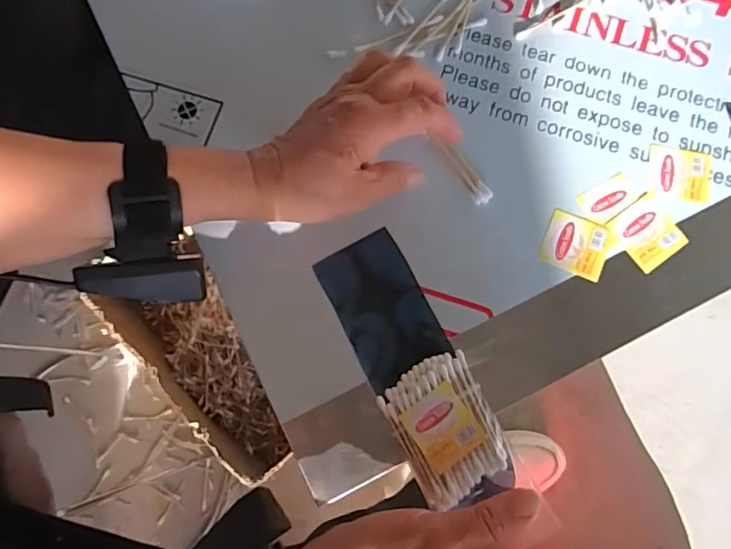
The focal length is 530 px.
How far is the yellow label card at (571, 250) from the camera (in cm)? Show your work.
Opposite edges: (545, 235), (607, 256)
True span: about 4.6 cm
Span in the image = sqrt((607 - 545)^2 + (256 - 235)^2) = 65 px
Distance from the camera = focal length * true span / span in the image = 530 * 4.6 / 65 = 37.5 cm
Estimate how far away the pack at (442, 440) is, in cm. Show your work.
Opposite edges: (412, 366), (474, 489)
True span: about 8.8 cm
Span in the image = sqrt((474 - 412)^2 + (489 - 366)^2) = 138 px
Distance from the camera = focal length * true span / span in the image = 530 * 8.8 / 138 = 33.8 cm
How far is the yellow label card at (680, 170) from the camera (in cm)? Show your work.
Opposite edges: (650, 170), (711, 170)
True span: about 4.4 cm
Span in the image = 711 - 650 = 61 px
Distance from the camera = focal length * true span / span in the image = 530 * 4.4 / 61 = 38.2 cm
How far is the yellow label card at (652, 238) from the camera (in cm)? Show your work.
Opposite edges: (626, 208), (666, 260)
True span: about 4.6 cm
Span in the image = sqrt((666 - 626)^2 + (260 - 208)^2) = 66 px
Distance from the camera = focal length * true span / span in the image = 530 * 4.6 / 66 = 36.9 cm
